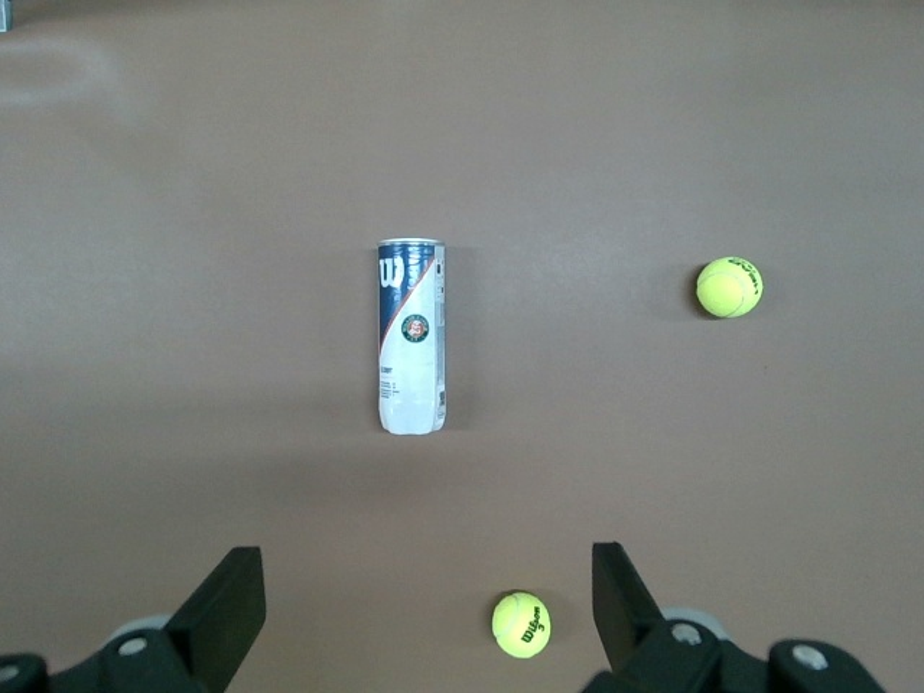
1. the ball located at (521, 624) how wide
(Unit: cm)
6.6 cm
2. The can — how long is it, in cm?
20.5 cm
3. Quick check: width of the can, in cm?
6.7 cm
